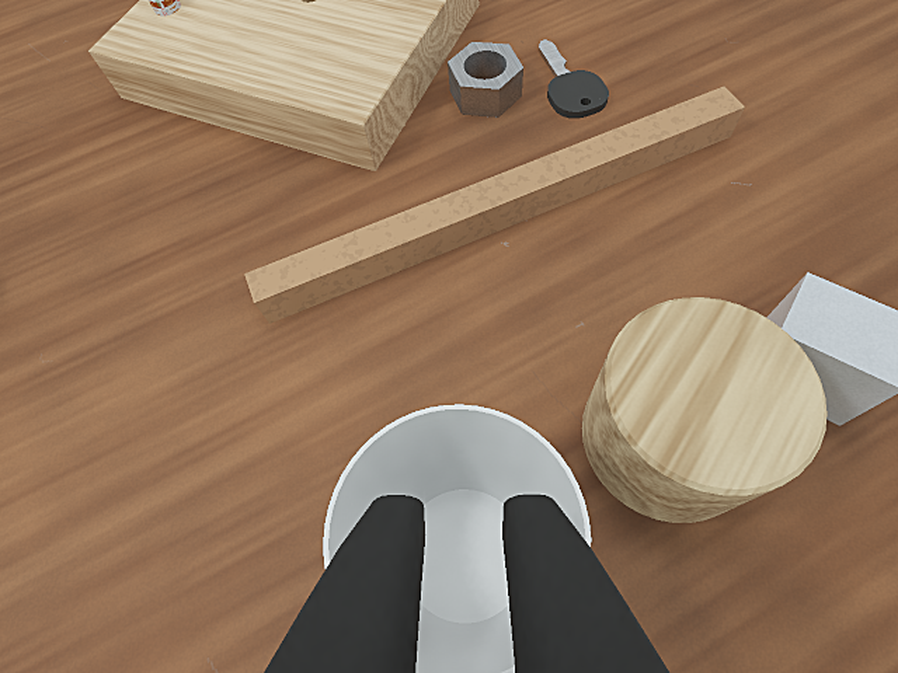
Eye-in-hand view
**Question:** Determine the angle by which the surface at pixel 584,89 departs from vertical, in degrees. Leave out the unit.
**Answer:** 90

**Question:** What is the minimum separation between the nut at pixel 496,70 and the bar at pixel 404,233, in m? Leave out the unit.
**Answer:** 0.037

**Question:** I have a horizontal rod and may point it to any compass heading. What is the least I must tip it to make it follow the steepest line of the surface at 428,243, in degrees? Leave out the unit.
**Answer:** 90

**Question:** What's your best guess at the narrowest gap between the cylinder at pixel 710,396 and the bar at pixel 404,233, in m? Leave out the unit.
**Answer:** 0.063

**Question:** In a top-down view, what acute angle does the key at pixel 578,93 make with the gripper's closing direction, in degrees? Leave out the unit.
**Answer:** 71

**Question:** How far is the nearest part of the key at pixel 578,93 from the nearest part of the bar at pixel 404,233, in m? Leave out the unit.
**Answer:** 0.022

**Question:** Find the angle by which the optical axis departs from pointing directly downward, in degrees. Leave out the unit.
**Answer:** 27

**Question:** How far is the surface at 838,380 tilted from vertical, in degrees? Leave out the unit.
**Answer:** 0

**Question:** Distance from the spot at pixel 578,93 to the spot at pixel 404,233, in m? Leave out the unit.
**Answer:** 0.098

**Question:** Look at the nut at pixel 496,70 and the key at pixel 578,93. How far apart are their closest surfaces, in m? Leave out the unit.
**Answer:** 0.010

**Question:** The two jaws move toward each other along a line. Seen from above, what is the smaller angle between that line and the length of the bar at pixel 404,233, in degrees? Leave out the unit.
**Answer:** 24

